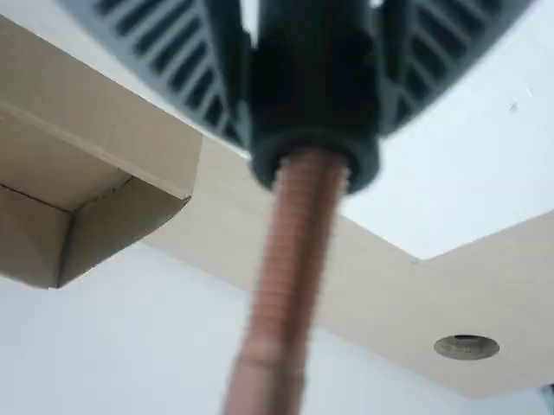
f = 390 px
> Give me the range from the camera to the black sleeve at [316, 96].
11.8 cm.
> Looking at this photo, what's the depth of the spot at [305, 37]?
12.3 cm.
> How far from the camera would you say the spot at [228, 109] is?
13.1 cm.
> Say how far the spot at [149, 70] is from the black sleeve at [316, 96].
4.8 cm.
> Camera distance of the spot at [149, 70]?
10.6 cm.
